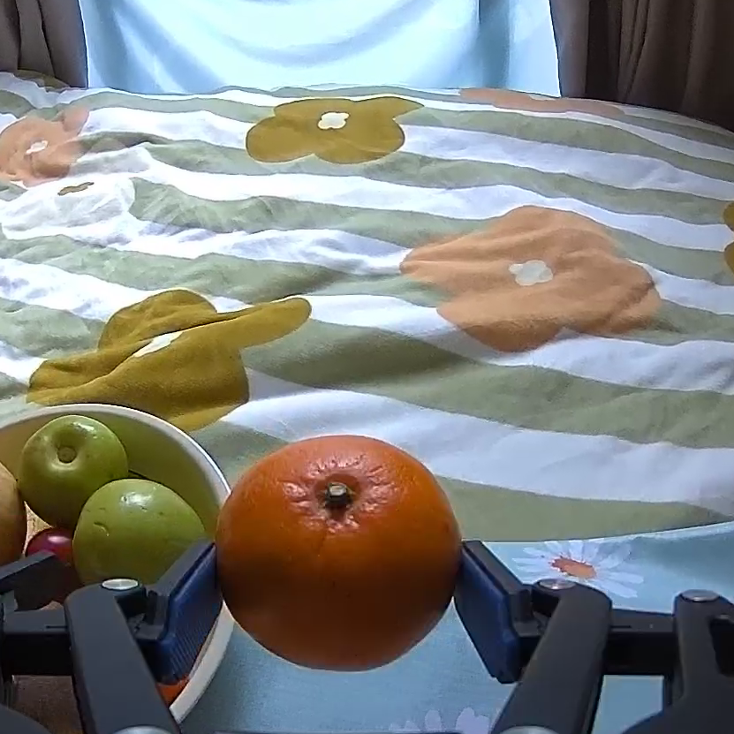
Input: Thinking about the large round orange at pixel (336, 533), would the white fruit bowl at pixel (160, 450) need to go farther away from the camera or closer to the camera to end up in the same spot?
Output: closer
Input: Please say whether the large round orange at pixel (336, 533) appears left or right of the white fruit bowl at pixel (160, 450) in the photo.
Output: right
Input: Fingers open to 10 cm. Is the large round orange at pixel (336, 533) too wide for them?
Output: no
